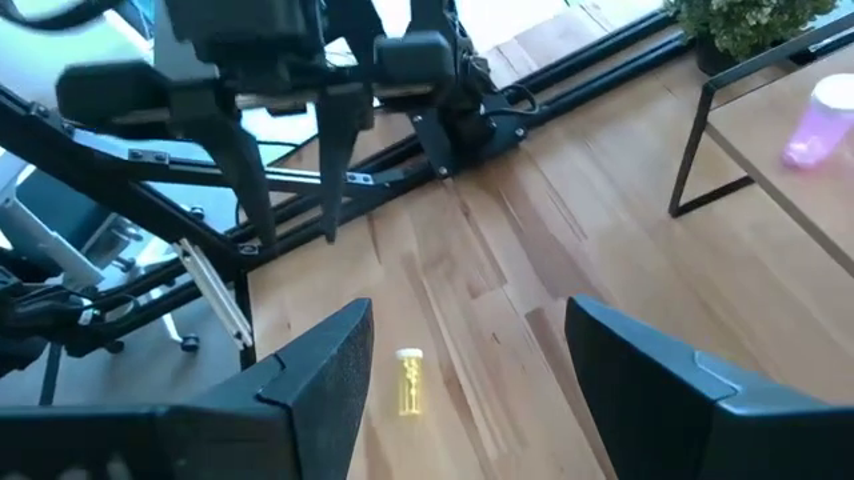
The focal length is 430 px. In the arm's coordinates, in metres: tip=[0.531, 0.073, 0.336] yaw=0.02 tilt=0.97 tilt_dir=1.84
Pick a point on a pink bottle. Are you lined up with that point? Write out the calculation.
Pink bottle: at (825, 126)
Where the gripper would land if lowered vertically: (578, 456)
Gap right in the picture ≈ 0.180 m
Gap up in the picture ≈ 0.150 m
Picture right, in the arm's axes = (cos(yaw), sin(yaw)) = (cos(0.02), sin(0.02)) = (1.000, 0.020)
Picture up, in the arm's axes = (-sin(yaw), cos(yaw)) = (-0.020, 1.000)
Move = gap right × picture right + gap up × picture up = 0.180 × (1.000, 0.020) + 0.150 × (-0.020, 1.000) = (0.177, 0.154) m
New position = tip + move = (0.531, 0.073) + (0.177, 0.154) = (0.708, 0.227) m
Distance to move = √(0.177² + 0.154²) = 0.235 m
Lined up (within 0.02 m)? 0.235 ≥ 0.02, so no
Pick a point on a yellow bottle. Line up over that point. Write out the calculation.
Yellow bottle: at (410, 355)
Where the gripper would land if lowered vertically: (578, 456)
Gap right in the picture ≈ -0.153 m
Gap up in the picture ≈ 0.099 m
Picture right, in the arm's axes = (cos(yaw), sin(yaw)) = (cos(0.02), sin(0.02)) = (1.000, 0.020)
Picture up, in the arm's axes = (-sin(yaw), cos(yaw)) = (-0.020, 1.000)
Move = gap right × picture right + gap up × picture up = -0.153 × (1.000, 0.020) + 0.099 × (-0.020, 1.000) = (-0.155, 0.096) m
New position = tip + move = (0.531, 0.073) + (-0.155, 0.096) = (0.376, 0.169) m
Distance to move = √((-0.155)² + 0.096²) = 0.182 m
Lined up before moving (within 0.02 m)? 0.182 ≥ 0.02, so no
